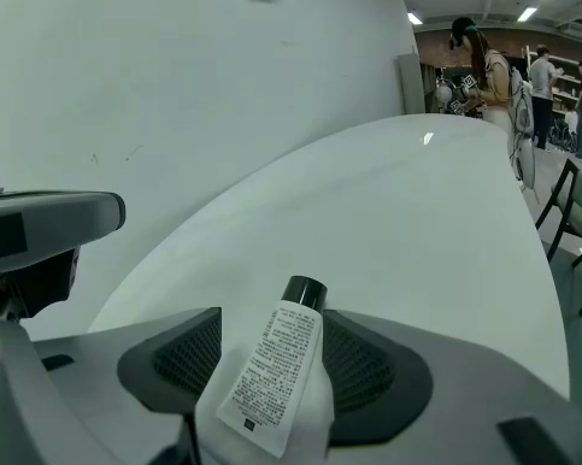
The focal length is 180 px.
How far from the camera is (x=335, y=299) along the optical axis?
0.502 ft

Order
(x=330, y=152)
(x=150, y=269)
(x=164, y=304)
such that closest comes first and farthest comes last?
(x=164, y=304), (x=150, y=269), (x=330, y=152)

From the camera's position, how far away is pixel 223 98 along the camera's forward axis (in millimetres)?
343

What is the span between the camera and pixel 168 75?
247mm

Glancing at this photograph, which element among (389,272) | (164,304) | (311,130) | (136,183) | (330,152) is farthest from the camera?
(311,130)

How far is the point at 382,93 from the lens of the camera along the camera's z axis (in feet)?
2.594

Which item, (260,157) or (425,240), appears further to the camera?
(260,157)

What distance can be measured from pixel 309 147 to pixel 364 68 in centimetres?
59.4

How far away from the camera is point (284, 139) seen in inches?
19.43

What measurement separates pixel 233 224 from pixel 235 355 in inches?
7.95

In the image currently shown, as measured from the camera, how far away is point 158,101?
0.258m

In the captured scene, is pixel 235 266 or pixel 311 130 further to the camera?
pixel 311 130

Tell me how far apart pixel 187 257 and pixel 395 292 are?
272mm

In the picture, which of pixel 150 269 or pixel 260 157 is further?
pixel 260 157

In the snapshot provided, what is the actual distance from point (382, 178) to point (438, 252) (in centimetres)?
16.2

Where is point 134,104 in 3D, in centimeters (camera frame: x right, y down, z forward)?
(-29.9, -24.8, 22.9)

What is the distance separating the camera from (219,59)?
11.75 inches

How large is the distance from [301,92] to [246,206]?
43.1 centimetres

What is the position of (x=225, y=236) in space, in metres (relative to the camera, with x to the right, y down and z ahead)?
(-0.100, 0.007, 0.269)

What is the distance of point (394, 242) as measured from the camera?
180 millimetres

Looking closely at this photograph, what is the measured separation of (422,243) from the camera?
0.549ft

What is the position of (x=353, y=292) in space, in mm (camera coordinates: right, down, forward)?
(55, 52, 153)

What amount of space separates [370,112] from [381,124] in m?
0.314
